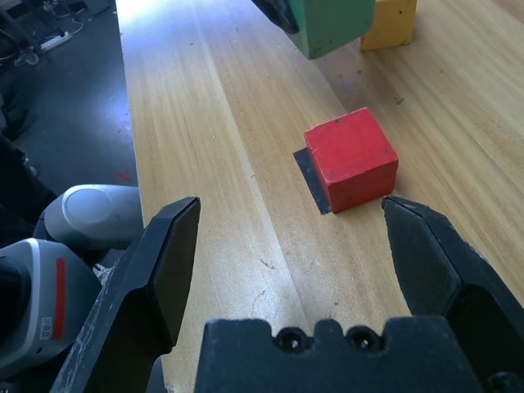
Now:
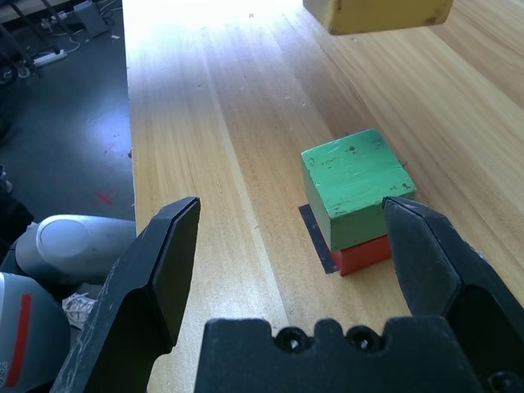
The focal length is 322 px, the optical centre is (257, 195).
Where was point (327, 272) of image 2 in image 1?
[322, 213]
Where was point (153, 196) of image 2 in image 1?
[152, 156]
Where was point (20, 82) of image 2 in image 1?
[30, 69]
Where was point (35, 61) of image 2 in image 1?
[42, 46]
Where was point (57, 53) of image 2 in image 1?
[62, 36]
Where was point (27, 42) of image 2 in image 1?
[32, 28]
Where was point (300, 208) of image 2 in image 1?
[294, 153]
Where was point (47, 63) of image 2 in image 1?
[53, 47]
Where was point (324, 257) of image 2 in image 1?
[319, 199]
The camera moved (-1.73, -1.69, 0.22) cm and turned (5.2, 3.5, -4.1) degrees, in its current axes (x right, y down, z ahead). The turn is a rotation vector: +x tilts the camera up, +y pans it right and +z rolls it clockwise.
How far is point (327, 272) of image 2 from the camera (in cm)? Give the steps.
Match in image 1: (322, 213)
Lens distortion: small
Without the rotation = (322, 213) rotated by (-5.2, -3.5, 4.1) degrees = (300, 246)
Parallax in x = 300 - 327 = -27 px
Pixels from centre = 300 - 257 = 43 px
Depth = (focal length · move right - pixels from centre · move ahead) / parallax = (322 · (-1.73) - 43 · 0.22) / (-27) = (-557.06 - 9.46) / (-27) = -566.52 / (-27) = 21.0 cm
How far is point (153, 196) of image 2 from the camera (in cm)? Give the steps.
Match in image 1: (152, 156)
Lens distortion: small
Without the rotation = (152, 156) rotated by (-5.2, -3.5, 4.1) degrees = (133, 177)
Parallax in x = 133 - 153 = -20 px
Pixels from centre = 133 - 257 = -124 px
Depth = (focal length · move right - pixels from centre · move ahead) / parallax = (322 · (-1.73) - (-124) · 0.22) / (-20) = (-557.06 - (-27.28)) / (-20) = -529.78 / (-20) = 26.5 cm
